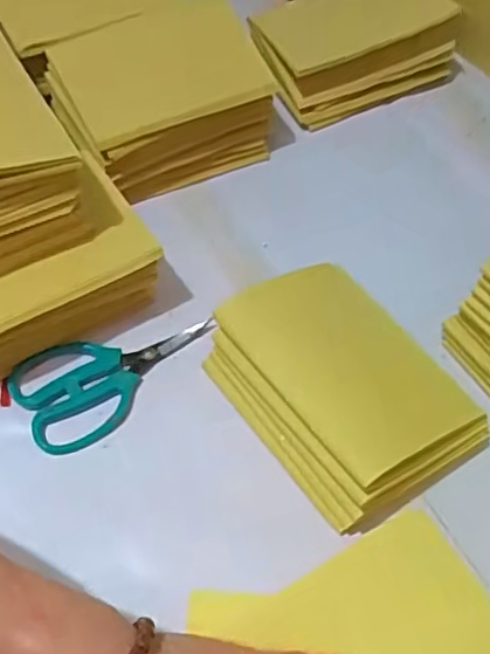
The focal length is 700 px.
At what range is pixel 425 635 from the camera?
0.328 m

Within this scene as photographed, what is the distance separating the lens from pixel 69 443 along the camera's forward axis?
477 millimetres

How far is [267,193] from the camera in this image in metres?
0.628

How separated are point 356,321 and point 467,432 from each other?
4.34 inches

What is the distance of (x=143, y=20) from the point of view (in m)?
0.651

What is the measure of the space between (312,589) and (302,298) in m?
0.216

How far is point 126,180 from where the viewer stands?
59.9cm

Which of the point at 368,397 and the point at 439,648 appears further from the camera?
the point at 368,397

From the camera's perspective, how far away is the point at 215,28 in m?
0.678

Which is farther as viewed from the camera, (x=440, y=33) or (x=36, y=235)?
(x=440, y=33)

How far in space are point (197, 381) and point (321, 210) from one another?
21.3cm

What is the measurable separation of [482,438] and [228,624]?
0.223m

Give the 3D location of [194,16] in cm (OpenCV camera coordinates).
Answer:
(-4.7, -28.1, 66.3)

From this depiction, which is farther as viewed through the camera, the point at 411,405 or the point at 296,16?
the point at 296,16

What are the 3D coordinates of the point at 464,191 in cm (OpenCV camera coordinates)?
(20.2, -12.3, 66.3)

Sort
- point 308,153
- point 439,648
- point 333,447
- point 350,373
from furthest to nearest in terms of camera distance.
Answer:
point 308,153
point 350,373
point 333,447
point 439,648

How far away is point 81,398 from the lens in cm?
49.7

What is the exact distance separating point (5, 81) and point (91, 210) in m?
0.133

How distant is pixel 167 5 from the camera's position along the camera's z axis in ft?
2.155

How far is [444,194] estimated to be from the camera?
2.162 ft

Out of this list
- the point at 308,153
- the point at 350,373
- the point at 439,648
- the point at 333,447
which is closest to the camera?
the point at 439,648

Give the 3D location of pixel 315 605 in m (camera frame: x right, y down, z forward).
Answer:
(0.035, 0.139, 0.339)

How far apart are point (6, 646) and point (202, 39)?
22.52 inches
